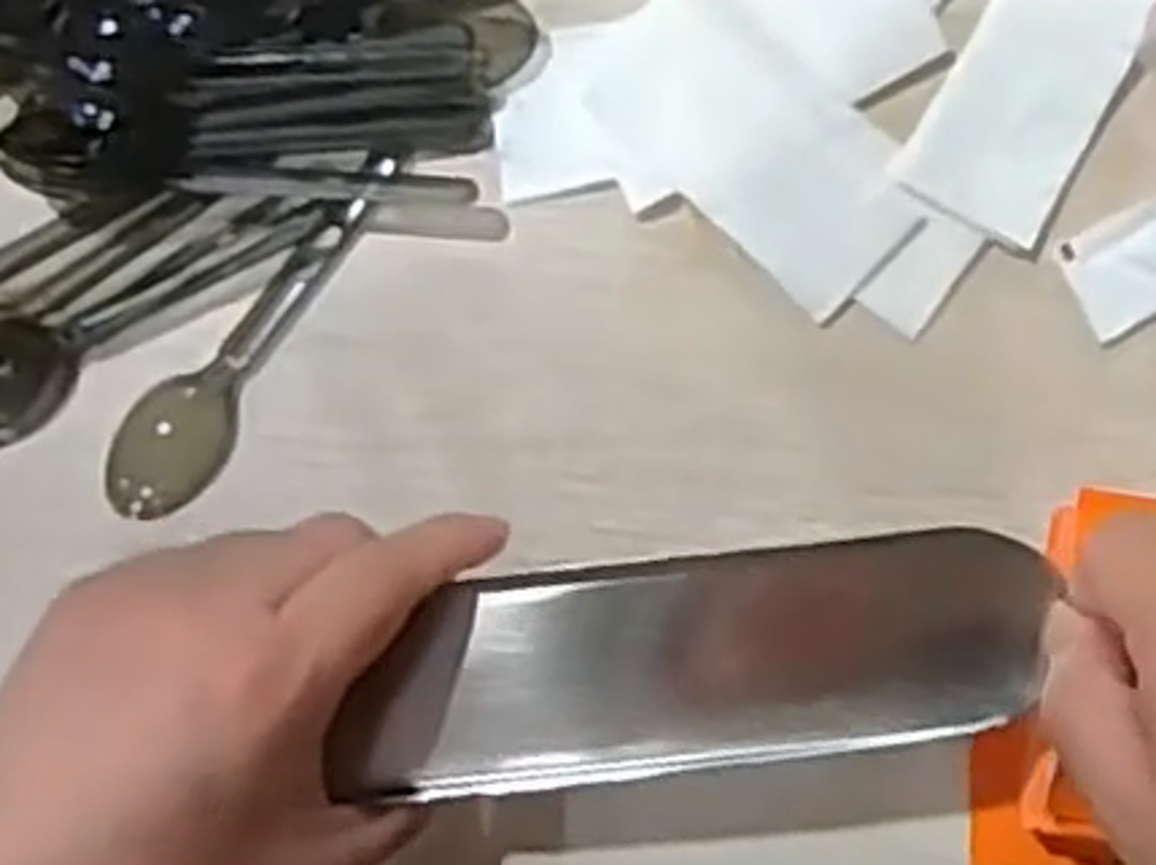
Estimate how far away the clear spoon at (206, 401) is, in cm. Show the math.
Edges: (378, 210), (108, 503)
Physical span across the line of sight ≈ 11.3 cm
Apparent span = √((378 − 108)² + (503 − 210)²) = 398 px
Focal length ≈ 1560 px
Distance = focal length × physical span / apparent span = 1560 × 11.3 / 398 = 44.3 cm
